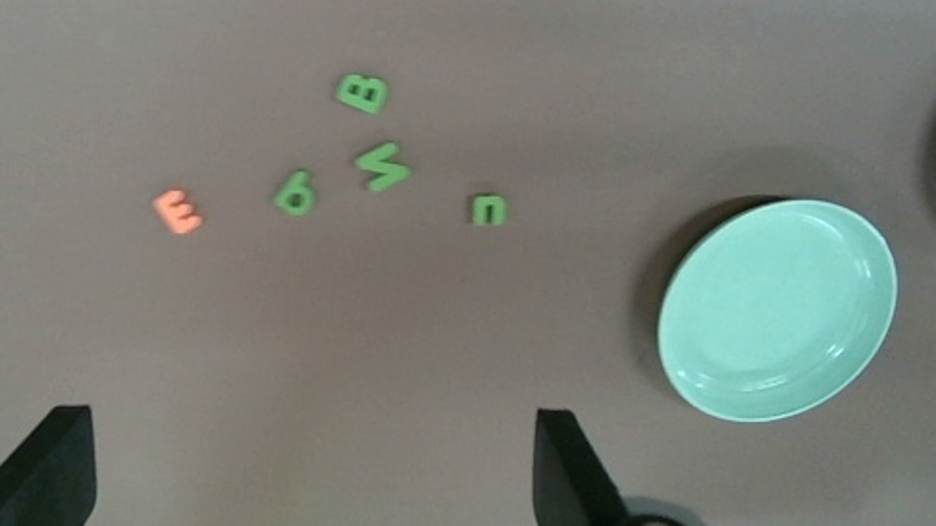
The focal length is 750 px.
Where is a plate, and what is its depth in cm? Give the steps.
Pixel: (780, 303)
Endpoints: (687, 400), (865, 222)
Size in the image = √((865 − 687)² + (400 − 222)²) = 252 px
True size ≈ 20.0 cm
Depth = focal length × true size / size in the image = 750 × 20.0 / 252 = 59.5 cm
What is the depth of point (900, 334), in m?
0.65
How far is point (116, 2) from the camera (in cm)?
51.4
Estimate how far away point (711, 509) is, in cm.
68.4
